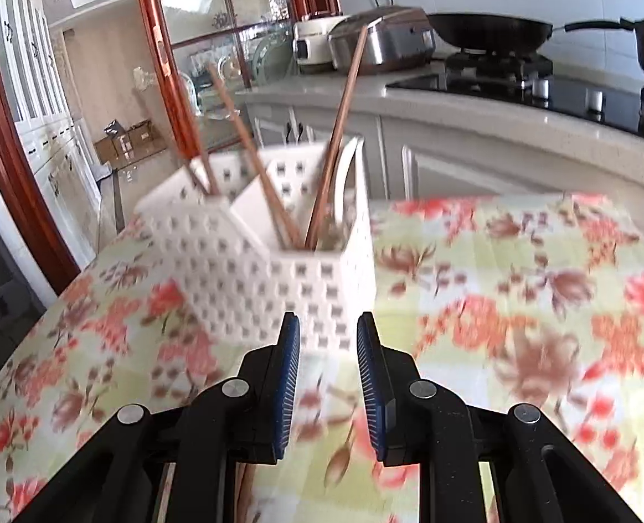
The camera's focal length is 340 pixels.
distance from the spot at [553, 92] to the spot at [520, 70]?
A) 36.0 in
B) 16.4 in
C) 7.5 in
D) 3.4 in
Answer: D) 3.4 in
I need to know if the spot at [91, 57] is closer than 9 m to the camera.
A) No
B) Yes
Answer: B) Yes
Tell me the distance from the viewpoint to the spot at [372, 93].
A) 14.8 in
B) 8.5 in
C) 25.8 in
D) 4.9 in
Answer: C) 25.8 in
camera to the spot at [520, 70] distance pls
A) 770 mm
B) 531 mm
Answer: B) 531 mm
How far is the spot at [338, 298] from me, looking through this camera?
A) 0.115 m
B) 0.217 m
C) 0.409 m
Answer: B) 0.217 m
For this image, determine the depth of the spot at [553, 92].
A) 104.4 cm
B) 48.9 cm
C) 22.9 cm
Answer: B) 48.9 cm
